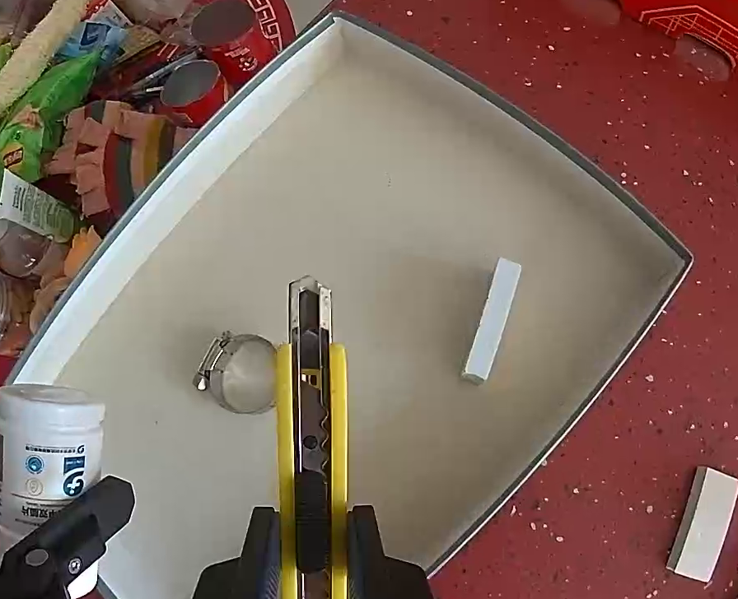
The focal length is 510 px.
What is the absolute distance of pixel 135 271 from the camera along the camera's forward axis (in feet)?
0.822

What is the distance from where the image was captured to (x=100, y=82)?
1.626ft

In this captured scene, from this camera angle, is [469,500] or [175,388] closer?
[469,500]

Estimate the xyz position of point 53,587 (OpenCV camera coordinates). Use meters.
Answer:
(-0.081, 0.071, 0.096)

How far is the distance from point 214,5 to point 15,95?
0.743 feet

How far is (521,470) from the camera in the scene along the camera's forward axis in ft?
0.597

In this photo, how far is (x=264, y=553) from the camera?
8.7 cm

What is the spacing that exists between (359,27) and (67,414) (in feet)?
0.725

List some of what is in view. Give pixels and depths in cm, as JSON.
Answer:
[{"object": "white block", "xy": [492, 319], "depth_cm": 19.6}, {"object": "tray", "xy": [219, 134], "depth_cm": 23.7}, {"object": "yellow utility knife", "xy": [311, 455], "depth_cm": 11.2}, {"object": "bottle", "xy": [46, 455], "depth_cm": 12.4}, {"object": "metal hose clamp", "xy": [240, 369], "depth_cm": 21.9}]

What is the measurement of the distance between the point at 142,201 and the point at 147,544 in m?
0.172

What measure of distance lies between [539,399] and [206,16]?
474 millimetres

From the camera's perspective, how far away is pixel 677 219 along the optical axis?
8.82 inches

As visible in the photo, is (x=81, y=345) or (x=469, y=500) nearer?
(x=469, y=500)

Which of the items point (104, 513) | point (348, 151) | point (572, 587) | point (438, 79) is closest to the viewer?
point (104, 513)

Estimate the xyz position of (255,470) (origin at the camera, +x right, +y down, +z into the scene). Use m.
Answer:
(-0.051, 0.077, 0.217)

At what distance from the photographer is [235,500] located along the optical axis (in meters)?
0.215

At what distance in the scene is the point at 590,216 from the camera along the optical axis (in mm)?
219

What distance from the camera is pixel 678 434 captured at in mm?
200
